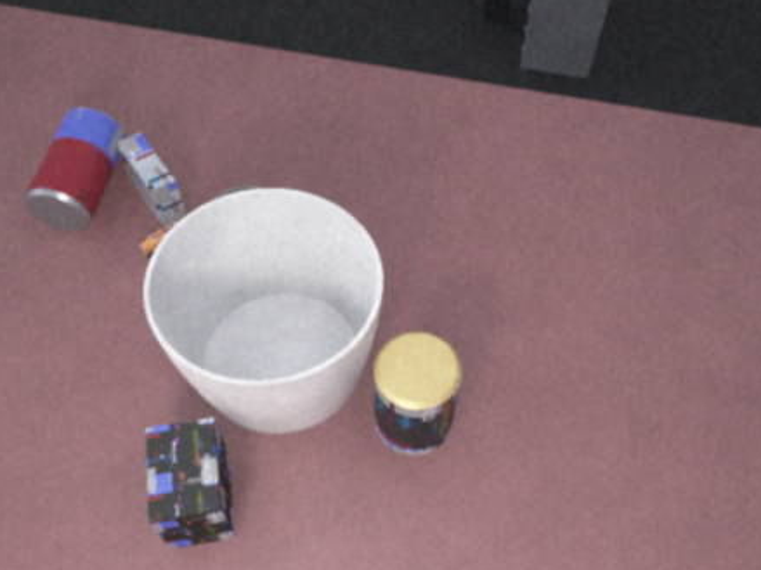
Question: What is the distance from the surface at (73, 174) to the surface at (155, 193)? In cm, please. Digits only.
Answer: 8.5

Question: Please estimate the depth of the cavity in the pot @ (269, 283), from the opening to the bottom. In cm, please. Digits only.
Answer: 13.8

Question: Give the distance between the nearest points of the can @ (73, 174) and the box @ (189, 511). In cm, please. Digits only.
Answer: 27.7

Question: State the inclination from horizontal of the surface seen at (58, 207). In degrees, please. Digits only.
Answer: 89

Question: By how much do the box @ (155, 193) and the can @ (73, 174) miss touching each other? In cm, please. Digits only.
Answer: 1.0

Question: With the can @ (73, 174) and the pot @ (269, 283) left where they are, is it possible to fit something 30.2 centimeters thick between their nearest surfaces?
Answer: No

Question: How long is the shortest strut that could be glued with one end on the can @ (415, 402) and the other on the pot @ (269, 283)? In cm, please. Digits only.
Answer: 1.1

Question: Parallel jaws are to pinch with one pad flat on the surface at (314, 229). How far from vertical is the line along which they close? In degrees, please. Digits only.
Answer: 84

